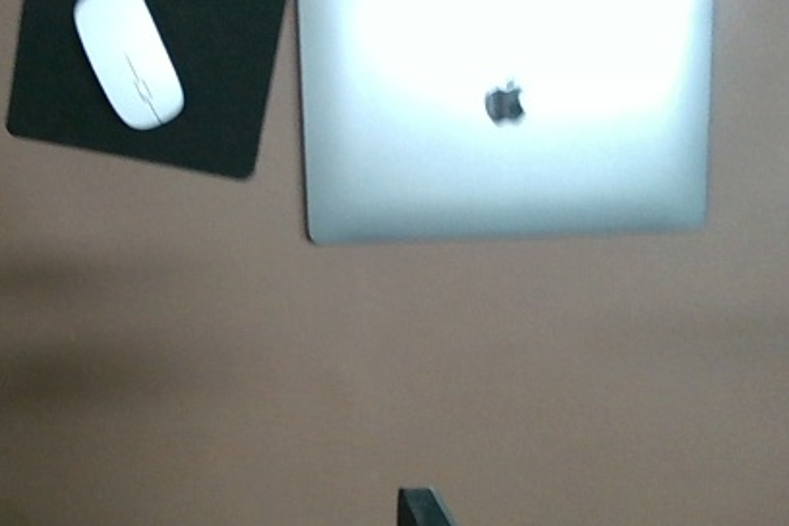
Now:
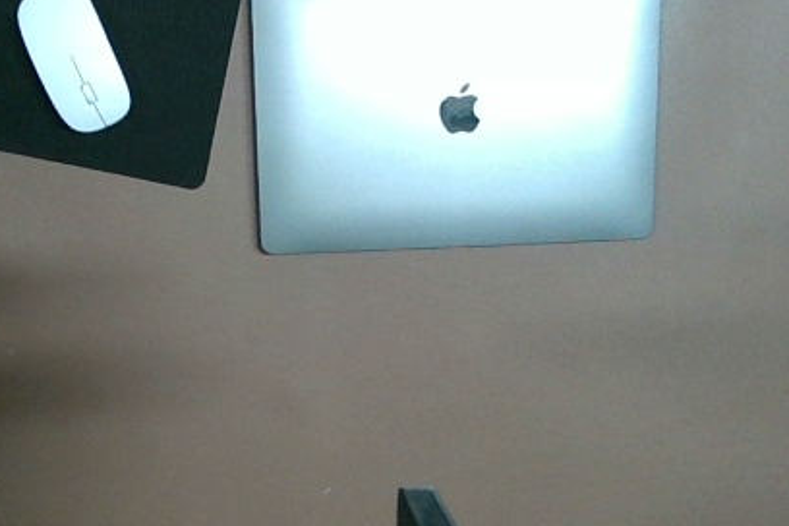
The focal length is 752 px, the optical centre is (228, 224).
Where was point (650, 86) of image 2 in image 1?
[704, 74]
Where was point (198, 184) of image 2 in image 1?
[247, 177]
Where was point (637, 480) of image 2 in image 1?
[689, 472]
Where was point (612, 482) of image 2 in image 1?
[663, 474]
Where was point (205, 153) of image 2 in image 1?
[254, 147]
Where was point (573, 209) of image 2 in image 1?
[622, 200]
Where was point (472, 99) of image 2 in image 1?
[518, 91]
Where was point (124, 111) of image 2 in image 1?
[177, 107]
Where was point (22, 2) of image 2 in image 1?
[79, 4]
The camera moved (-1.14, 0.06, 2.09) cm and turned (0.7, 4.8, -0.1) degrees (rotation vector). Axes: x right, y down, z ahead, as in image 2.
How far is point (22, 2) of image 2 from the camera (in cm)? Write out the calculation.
In image 1: (79, 4)
Lens distortion: small
With the camera's turn undone = (79, 4) rotated by (-0.7, -4.8, 0.1) degrees = (13, 9)
Parallax in x = 13 - 22 = -9 px, too small to triangulate
Depth by eye: about 55.0 cm
